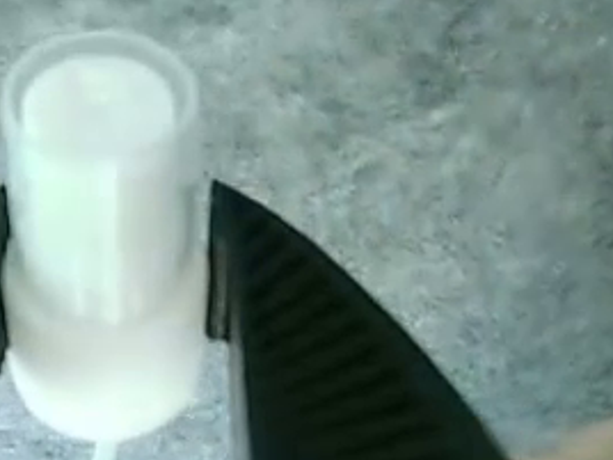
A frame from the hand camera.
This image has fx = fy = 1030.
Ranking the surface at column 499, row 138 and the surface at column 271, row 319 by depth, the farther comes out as the surface at column 499, row 138.
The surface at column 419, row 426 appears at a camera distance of 0.096 m.
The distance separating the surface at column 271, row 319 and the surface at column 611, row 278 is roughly 0.141 m.
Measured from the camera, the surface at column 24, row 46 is 0.189 m away.
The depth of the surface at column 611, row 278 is 0.235 m.
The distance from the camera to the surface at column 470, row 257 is 0.227 m.
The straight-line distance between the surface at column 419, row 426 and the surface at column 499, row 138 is 0.126 m.
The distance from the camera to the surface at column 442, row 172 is 0.216 m.
